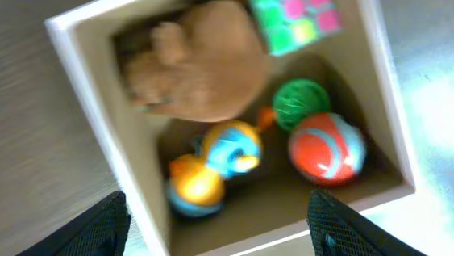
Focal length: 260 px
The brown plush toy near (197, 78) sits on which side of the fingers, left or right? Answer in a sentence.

Measured against the claw, the brown plush toy near (197, 78) lies left.

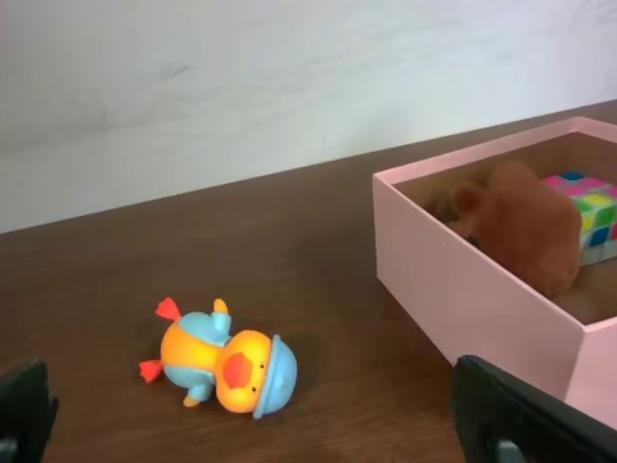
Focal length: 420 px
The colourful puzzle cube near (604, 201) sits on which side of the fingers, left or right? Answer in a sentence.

Measured against the claw, the colourful puzzle cube near (604, 201) lies right.

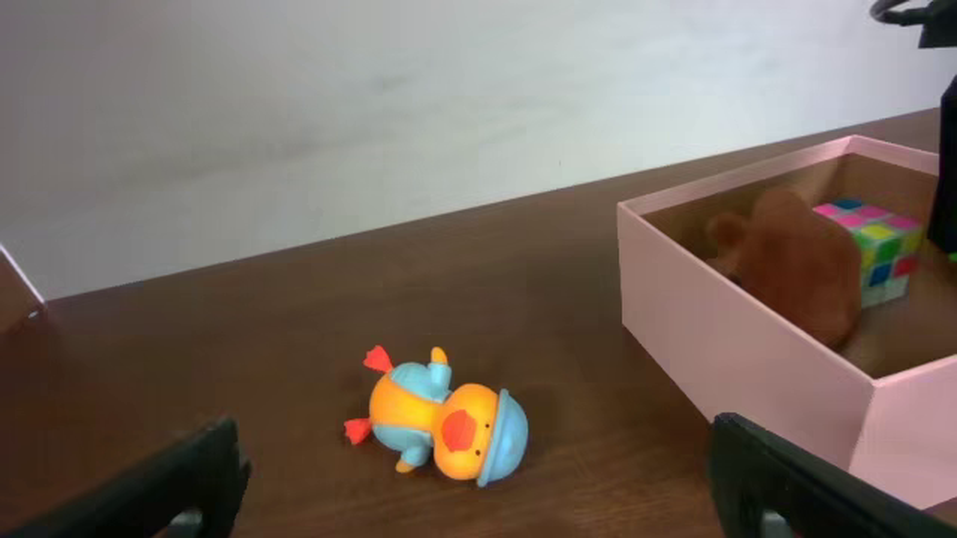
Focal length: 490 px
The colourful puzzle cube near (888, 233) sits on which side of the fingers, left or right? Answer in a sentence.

Measured against the claw, the colourful puzzle cube near (888, 233) lies right.

